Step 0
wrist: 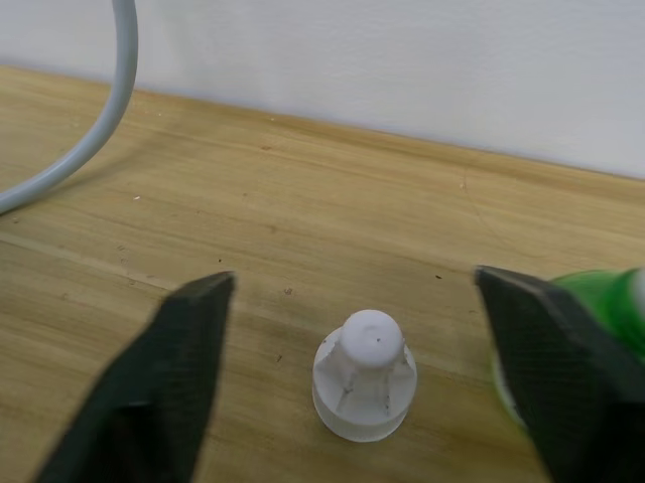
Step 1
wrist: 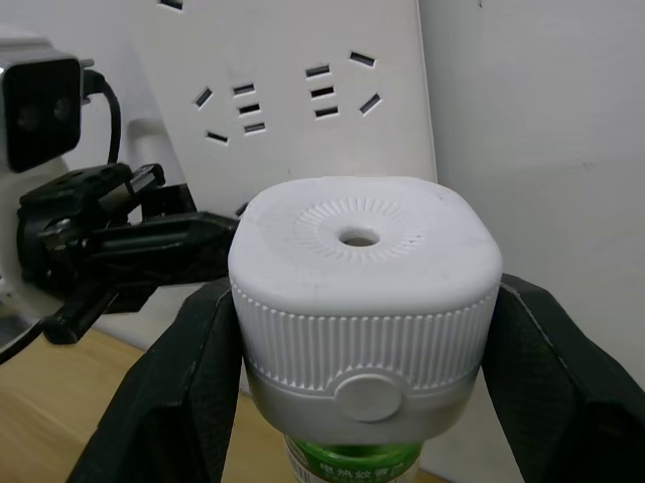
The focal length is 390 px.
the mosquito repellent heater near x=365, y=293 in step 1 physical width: 1.9 inches.
